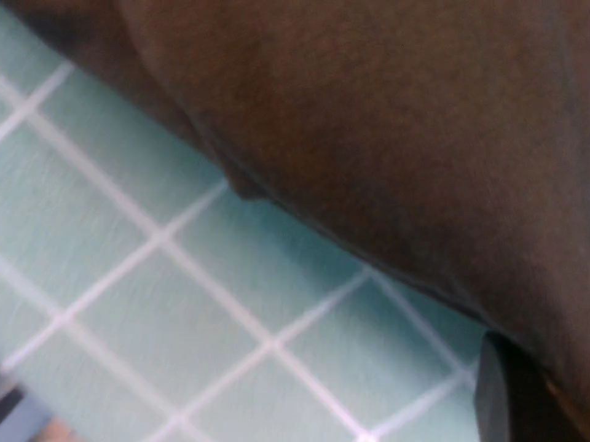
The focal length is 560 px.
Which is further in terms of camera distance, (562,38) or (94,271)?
(94,271)

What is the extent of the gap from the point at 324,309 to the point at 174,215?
0.156 ft

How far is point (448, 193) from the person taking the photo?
0.119m

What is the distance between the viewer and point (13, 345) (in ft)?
0.538

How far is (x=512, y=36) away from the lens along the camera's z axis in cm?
11.8

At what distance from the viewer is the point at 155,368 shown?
0.163 meters

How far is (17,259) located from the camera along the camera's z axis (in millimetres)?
157

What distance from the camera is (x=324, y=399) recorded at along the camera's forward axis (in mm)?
162

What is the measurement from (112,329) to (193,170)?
54 millimetres

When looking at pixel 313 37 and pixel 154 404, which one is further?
pixel 154 404

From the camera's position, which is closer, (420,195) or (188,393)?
(420,195)

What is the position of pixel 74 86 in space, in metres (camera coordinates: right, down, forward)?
(-0.054, -0.033, 0.142)

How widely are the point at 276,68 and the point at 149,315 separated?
8.0 centimetres

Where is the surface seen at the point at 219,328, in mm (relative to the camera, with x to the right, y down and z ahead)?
(-21, 30, 159)

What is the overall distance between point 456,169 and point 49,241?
0.109 metres

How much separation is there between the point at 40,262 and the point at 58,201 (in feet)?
0.061

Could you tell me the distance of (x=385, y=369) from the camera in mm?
157

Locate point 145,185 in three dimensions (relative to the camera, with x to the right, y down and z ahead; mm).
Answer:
(-39, -9, 149)

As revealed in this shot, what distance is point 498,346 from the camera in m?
0.100

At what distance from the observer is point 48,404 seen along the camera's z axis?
168mm

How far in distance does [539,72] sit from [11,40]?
0.124 meters
